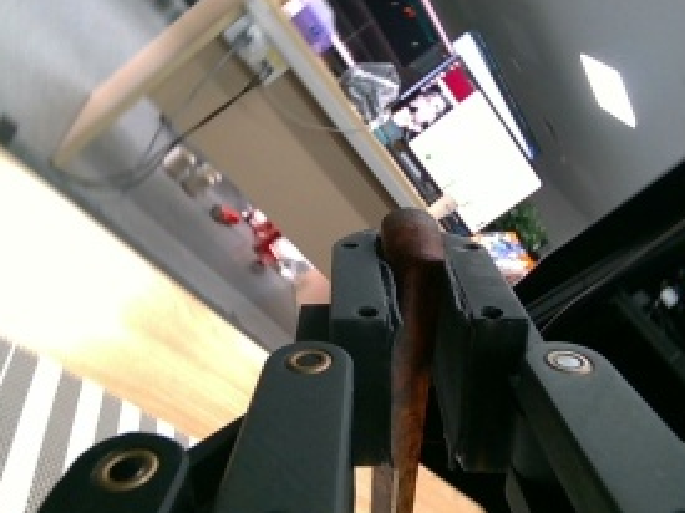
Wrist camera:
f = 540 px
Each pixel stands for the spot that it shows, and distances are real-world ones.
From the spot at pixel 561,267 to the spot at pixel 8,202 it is 5 feet.
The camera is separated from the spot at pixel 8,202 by 1 foot.
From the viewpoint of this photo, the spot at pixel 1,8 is 6 feet away.
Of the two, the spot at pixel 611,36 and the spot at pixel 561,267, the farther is the spot at pixel 611,36.
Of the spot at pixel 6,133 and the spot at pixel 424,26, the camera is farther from the spot at pixel 424,26.
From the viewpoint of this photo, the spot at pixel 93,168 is 5 feet away.
